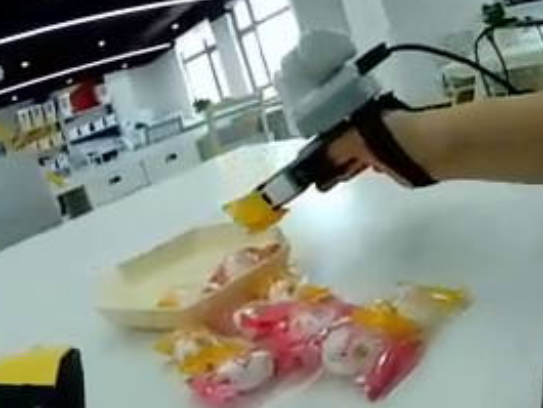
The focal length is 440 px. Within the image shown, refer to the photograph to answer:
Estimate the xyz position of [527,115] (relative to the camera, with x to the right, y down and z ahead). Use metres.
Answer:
(0.193, -0.062, 0.282)

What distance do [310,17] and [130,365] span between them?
14.645 feet

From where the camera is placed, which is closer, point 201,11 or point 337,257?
point 337,257

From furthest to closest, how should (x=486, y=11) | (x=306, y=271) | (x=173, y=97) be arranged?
(x=173, y=97), (x=486, y=11), (x=306, y=271)

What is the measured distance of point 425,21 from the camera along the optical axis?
4515mm

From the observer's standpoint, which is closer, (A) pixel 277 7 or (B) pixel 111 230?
(B) pixel 111 230

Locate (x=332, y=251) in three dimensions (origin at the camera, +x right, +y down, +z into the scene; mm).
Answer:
(61, 48, 435)

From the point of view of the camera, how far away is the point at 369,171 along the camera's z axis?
0.684m

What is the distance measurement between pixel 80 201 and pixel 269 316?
2385mm

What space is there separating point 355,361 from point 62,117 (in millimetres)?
6286

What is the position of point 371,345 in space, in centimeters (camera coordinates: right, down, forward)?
(5.6, 8.3, 23.8)

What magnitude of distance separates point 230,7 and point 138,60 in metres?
1.485

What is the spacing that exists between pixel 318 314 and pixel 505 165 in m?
0.183

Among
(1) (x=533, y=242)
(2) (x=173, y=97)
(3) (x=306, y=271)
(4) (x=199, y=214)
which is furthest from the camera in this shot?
(2) (x=173, y=97)

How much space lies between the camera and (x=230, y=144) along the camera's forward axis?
9.977 feet

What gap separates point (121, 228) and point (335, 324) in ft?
2.204

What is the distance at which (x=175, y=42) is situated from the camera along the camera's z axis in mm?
5442

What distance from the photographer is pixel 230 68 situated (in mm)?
5379

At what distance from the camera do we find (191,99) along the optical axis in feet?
18.419

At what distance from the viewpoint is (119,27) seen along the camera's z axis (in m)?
5.422

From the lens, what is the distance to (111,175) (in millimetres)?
2468

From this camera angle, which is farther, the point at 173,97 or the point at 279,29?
the point at 173,97

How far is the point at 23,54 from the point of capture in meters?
5.082
